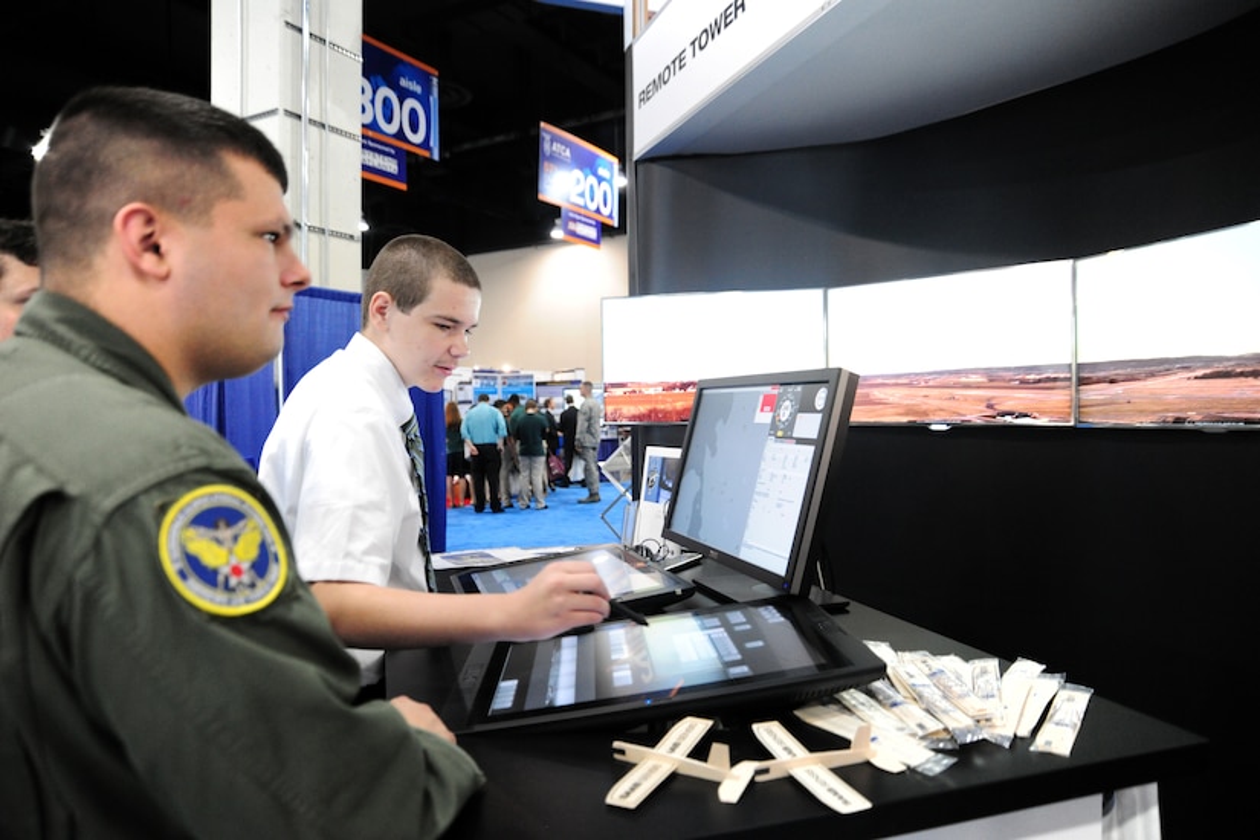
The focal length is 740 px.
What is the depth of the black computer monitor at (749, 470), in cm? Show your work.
Endpoints: (780, 372), (725, 601)
True size: about 35.8 cm
Size in pixels = sqrt((780 - 725)^2 + (601 - 372)^2) = 236 px
Distance = focal length * true size / size in pixels = 740 * 35.8 / 236 = 112.3 cm
